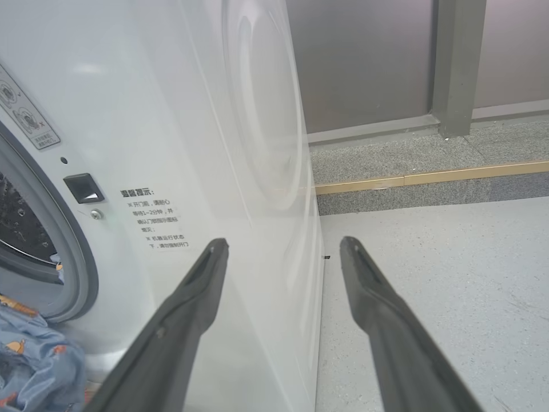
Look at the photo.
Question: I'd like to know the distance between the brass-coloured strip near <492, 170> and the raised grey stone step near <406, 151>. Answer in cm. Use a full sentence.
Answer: Taking depth into account, the brass-coloured strip near <492, 170> and the raised grey stone step near <406, 151> are 25.7 cm apart.

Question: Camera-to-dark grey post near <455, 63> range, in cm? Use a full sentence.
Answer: From the look of it, the dark grey post near <455, 63> is 80.6 cm from the camera.

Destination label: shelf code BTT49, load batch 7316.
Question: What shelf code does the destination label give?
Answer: The label gives shelf code BTT49.

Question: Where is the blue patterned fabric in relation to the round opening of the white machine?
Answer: Just below the opening

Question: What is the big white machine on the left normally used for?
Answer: It is normally used for washing clothes and other laundry.

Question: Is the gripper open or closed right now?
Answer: The gripper is open, with a gap between its two fingers.

